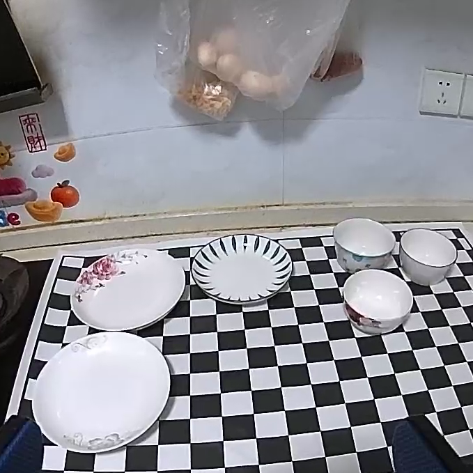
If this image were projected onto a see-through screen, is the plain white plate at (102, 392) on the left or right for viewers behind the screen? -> right
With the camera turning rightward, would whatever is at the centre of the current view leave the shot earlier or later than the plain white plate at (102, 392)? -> later
